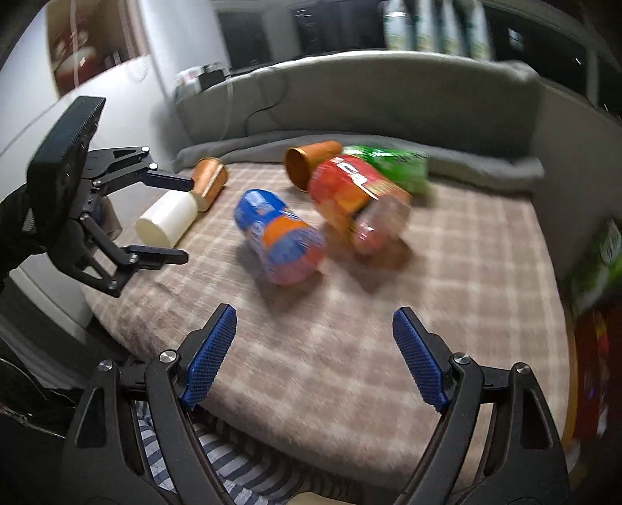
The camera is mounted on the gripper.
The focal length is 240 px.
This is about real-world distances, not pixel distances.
range the point at [375, 286] to the point at [282, 318]	97 millimeters
range the point at [198, 208] to the point at [295, 334]	296 millimeters
range the point at [279, 356] to the point at [448, 152]	361 millimeters
depth order the point at [198, 208] vs the point at [331, 358] - farther	the point at [198, 208]
nearest pick (the point at [279, 356], the point at [448, 152])	the point at [279, 356]
the point at [295, 334] distance from lens	208 millimeters
